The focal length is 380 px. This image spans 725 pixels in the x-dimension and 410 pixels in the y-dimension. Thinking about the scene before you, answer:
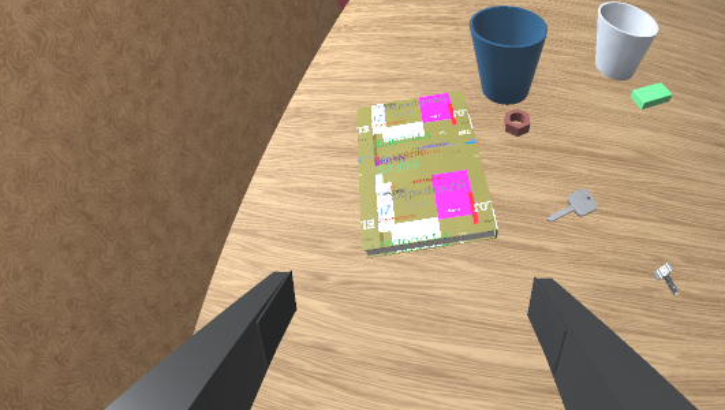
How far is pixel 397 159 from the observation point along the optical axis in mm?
373

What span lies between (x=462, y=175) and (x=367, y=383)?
0.666 feet

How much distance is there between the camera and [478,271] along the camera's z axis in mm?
314

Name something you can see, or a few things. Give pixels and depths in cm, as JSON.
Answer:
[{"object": "key", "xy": [576, 205], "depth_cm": 31.6}, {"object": "bolt", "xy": [666, 276], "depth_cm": 25.1}, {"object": "nut", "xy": [516, 118], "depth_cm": 38.1}, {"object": "book", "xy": [421, 176], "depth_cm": 35.6}, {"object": "block", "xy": [650, 96], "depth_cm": 34.6}, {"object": "cup", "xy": [507, 62], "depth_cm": 33.8}]

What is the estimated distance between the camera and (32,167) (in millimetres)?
344

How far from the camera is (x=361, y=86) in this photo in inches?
18.42

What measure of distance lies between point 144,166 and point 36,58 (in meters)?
0.240

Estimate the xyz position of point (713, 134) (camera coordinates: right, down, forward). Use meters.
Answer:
(0.411, -0.096, 0.313)

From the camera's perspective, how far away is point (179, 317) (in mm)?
613

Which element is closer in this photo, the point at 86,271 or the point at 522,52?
the point at 522,52

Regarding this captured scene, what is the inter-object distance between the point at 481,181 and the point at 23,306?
21.63 inches

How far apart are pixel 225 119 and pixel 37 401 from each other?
0.568m

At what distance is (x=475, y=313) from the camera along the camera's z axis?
296mm

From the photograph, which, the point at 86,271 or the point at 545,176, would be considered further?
the point at 86,271

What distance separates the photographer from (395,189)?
356 millimetres

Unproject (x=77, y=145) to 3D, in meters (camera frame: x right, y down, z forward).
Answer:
(-0.376, -0.084, 0.405)

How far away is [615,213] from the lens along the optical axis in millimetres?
305
